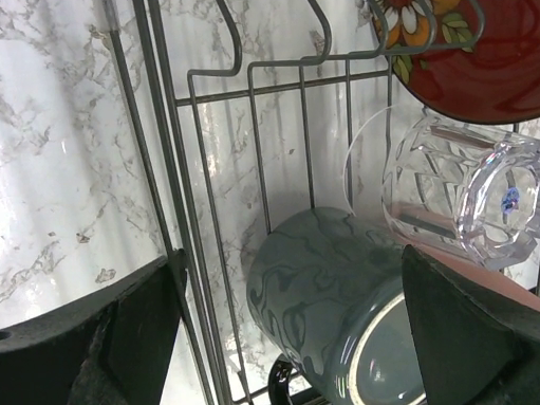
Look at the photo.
What's the range from the camera to the spot at pixel x=420, y=181?
(A) 19.7 centimeters
(B) 34.2 centimeters
A
the spot at pixel x=142, y=135 vs the spot at pixel x=289, y=154, which is further away
(A) the spot at pixel x=289, y=154
(B) the spot at pixel x=142, y=135
A
camera to the spot at pixel x=483, y=197 distance pls
(A) 29.9 centimeters
(B) 17.7 centimeters
B
What depth does the camera see the spot at pixel x=30, y=343 at?
(A) 7.1 centimeters
(B) 4.0 centimeters
(C) 12.8 centimeters
A
